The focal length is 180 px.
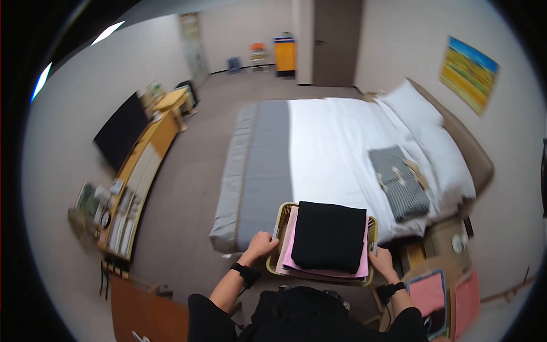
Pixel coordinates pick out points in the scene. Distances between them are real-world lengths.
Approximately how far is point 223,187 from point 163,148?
176.4 cm

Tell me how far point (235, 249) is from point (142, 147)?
2126mm

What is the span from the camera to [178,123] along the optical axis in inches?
96.86

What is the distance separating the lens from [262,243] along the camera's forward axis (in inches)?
19.96

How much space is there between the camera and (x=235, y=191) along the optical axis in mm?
1101

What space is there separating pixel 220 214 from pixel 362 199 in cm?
88.7

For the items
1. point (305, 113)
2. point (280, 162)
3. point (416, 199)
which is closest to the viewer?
point (416, 199)

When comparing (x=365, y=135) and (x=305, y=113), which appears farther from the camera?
(x=305, y=113)

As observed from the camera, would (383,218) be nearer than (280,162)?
Yes

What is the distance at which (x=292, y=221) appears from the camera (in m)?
0.531

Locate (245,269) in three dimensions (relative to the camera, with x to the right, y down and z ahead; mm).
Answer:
(-124, 259, 445)

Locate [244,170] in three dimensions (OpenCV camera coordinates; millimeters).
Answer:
(-310, -58, 1209)

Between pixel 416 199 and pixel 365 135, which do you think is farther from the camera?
pixel 365 135

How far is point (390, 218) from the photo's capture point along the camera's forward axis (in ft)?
3.062

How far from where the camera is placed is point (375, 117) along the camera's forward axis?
161.4 cm

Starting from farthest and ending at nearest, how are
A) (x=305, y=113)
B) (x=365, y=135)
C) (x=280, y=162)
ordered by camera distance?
(x=305, y=113) > (x=365, y=135) > (x=280, y=162)

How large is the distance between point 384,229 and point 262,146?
1.050 metres

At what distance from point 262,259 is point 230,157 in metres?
0.991

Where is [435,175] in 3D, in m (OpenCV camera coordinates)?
(1.167, -0.029, 1.025)

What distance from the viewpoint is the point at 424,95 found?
1.335 meters

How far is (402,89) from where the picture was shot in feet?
5.456

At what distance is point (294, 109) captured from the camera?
167.7 centimetres

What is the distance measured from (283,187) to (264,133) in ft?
1.802
